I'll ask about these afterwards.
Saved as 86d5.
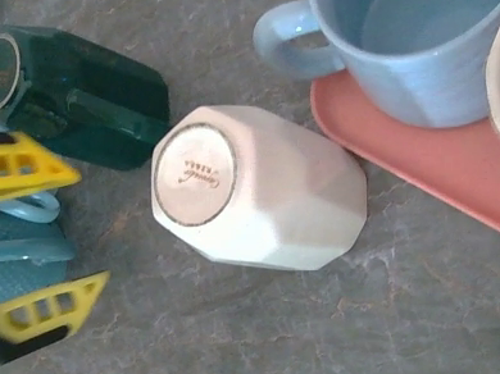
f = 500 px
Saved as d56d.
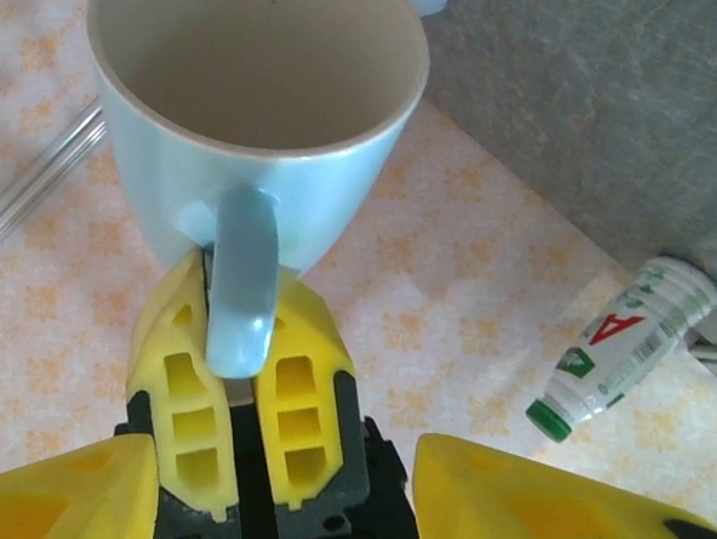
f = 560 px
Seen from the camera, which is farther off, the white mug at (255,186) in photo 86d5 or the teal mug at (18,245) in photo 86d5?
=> The teal mug, it's more distant.
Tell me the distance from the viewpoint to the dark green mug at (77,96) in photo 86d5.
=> Close to 30.5 centimeters.
